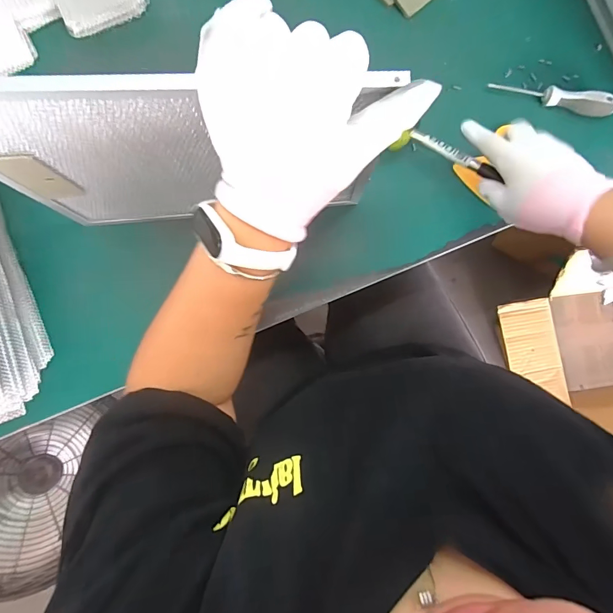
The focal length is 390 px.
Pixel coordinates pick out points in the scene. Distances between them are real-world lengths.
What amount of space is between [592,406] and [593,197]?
0.840 meters

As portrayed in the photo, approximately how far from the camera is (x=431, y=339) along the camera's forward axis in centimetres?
60.2

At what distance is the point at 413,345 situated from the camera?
59.7cm

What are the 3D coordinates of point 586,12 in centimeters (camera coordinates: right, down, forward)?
(37.1, -38.9, 49.1)

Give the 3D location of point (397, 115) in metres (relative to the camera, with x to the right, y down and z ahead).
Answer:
(0.055, -0.117, 0.231)

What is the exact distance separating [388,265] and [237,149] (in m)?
0.281

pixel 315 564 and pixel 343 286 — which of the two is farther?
pixel 343 286

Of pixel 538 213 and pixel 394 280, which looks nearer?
pixel 538 213

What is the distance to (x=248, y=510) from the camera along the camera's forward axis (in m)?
0.259

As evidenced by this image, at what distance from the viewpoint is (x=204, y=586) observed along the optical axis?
0.220 metres

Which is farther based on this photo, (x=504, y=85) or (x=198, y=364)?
(x=504, y=85)

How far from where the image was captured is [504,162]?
1.251 ft

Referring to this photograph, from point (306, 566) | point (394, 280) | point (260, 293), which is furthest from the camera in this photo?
point (394, 280)

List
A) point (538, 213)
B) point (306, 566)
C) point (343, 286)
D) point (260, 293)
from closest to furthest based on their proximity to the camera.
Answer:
point (306, 566) < point (260, 293) < point (538, 213) < point (343, 286)

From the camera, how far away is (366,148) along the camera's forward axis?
246 mm

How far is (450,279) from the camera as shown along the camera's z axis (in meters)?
1.242

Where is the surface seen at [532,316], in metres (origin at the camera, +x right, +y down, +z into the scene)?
(0.486, 0.021, 0.835)

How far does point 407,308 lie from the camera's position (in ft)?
1.973

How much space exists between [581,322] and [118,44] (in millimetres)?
1189

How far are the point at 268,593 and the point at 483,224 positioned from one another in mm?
444

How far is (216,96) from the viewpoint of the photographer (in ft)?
0.728

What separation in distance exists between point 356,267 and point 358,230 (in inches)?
1.85

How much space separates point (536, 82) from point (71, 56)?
60.9cm
